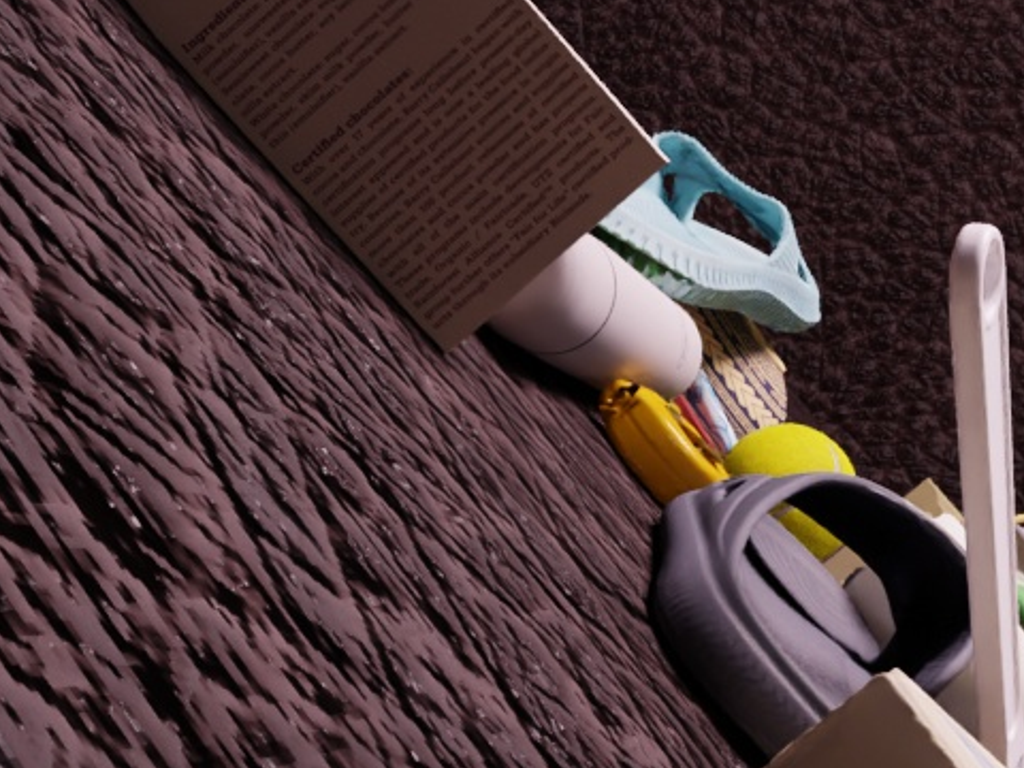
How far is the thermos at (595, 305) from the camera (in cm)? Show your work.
Opposite edges: (538, 275), (683, 393)
True size across the view: about 7.8 cm
Size in pixels = sqrt((683 - 538)^2 + (393 - 275)^2) = 187 px
Focal length: about 1960 px
Distance from the camera = focal length * true size / size in pixels = 1960 * 7.8 / 187 = 81.8 cm
